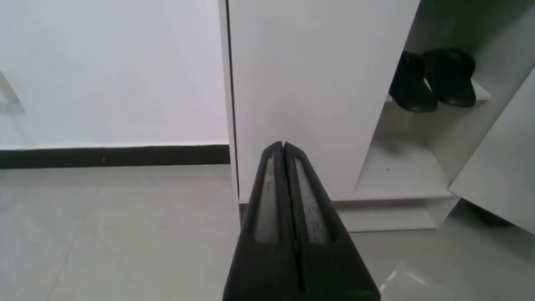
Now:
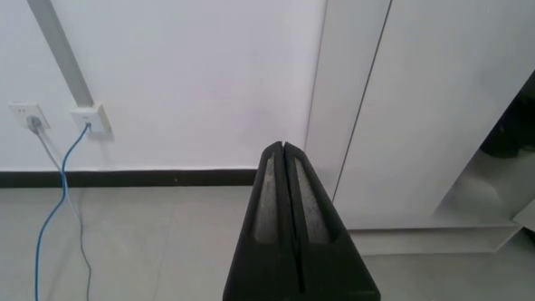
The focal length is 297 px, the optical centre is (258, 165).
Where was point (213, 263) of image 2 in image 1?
[127, 244]
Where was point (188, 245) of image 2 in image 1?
[104, 226]
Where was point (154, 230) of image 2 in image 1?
[70, 212]
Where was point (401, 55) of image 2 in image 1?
out of view
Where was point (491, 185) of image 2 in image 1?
[431, 155]
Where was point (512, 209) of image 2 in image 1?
[449, 178]
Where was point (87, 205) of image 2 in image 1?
[2, 187]
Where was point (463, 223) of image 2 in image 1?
[395, 194]
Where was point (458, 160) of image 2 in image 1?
[367, 113]
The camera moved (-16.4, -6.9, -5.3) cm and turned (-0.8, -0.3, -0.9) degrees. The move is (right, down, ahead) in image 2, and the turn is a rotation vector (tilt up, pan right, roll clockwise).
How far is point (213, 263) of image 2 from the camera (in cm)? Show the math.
Match in image 1: (127, 244)
Lens distortion: small
With the camera's turn undone = (127, 244) rotated by (0.8, 0.3, 0.9) degrees = (128, 237)
Disparity in x = 128 - 213 = -85 px
Pixels from centre = 128 - 258 = -130 px
Depth = (focal length * move right - pixels from centre * move ahead) / disparity = (297 * (-16.4) - (-130) * (-5.3)) / (-85) = (-4870.8 - 689) / (-85) = -5559.8 / (-85) = 65.4 cm
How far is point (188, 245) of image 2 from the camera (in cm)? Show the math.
Match in image 1: (104, 226)
Lens distortion: small
With the camera's turn undone = (104, 226) rotated by (0.8, 0.3, 0.9) degrees = (105, 219)
Disparity in x = 105 - 188 = -83 px
Pixels from centre = 105 - 258 = -153 px
Depth = (focal length * move right - pixels from centre * move ahead) / disparity = (297 * (-16.4) - (-153) * (-5.3)) / (-83) = (-4870.8 - 810.9) / (-83) = -5681.7 / (-83) = 68.5 cm
